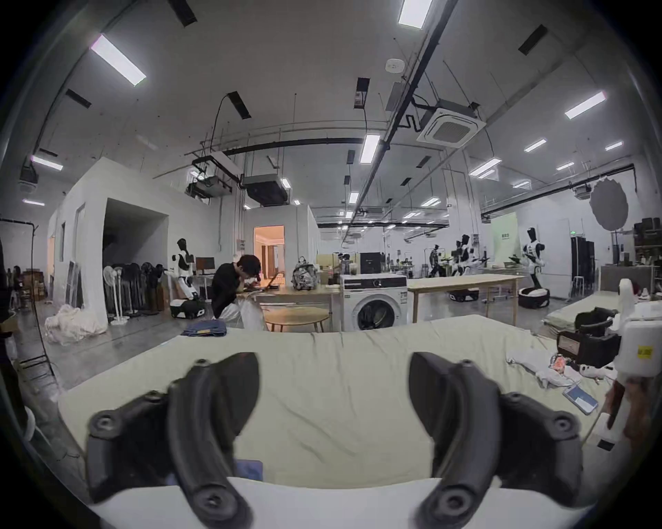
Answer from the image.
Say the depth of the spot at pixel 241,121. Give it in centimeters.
roughly 448.0 centimeters
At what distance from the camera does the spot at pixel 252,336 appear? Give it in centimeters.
roughly 103.9 centimeters
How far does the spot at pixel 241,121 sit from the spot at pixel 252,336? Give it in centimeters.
roughly 627.6 centimeters
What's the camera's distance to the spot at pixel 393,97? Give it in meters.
roughly 3.782 meters
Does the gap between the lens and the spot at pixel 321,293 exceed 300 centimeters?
nope
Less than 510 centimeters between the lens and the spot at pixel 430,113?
yep
